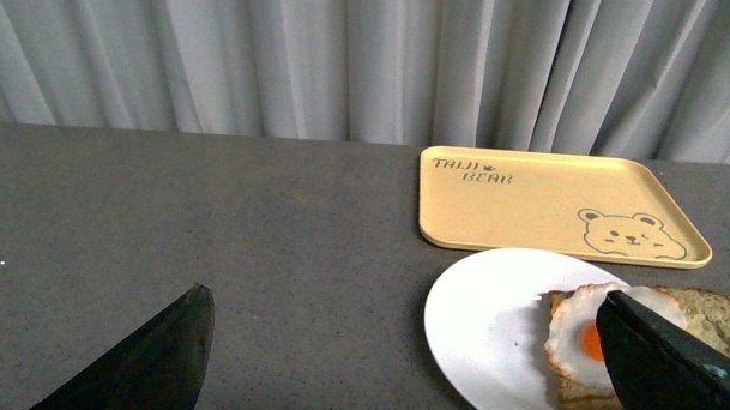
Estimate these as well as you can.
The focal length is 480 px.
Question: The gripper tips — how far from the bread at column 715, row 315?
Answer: About 36.8 cm straight-line.

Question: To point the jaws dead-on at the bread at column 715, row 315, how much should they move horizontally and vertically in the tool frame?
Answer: Shift 25.9 cm to the right and 18.2 cm down.

